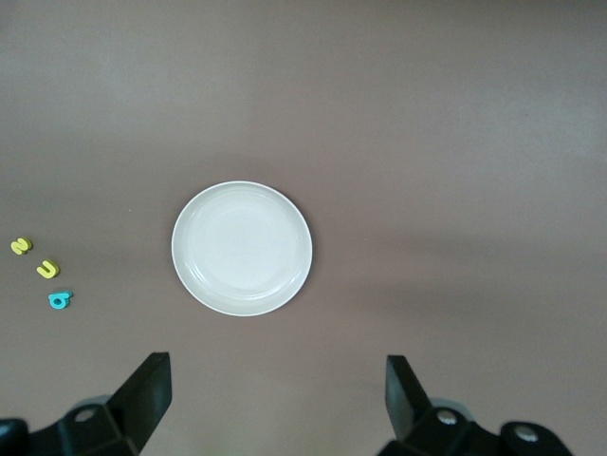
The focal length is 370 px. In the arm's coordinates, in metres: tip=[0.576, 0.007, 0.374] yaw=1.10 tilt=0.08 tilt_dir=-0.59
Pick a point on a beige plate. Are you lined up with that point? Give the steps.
Beige plate: at (242, 249)
Spot straight below the gripper: (297, 222)
Error right in the picture: about -0.083 m
Error up in the picture: about -0.042 m
Picture right, in the arm's axes = (cos(yaw), sin(yaw)) = (cos(1.10), sin(1.10)) = (0.454, 0.891)
Picture up, in the arm's axes = (-sin(yaw), cos(yaw)) = (-0.891, 0.454)
Move = error right * picture right + error up * picture up = -0.083 * (0.454, 0.891) + (-0.042) * (-0.891, 0.454) = (0.000, -0.093) m
New position = tip + move = (0.576, 0.007) + (0.000, -0.093) = (0.576, -0.086) m
Distance to move = sqrt(0.000^2 + (-0.093)^2) = 0.093 m
Lined up (within 0.02 m)? 0.093 >= 0.02, so no
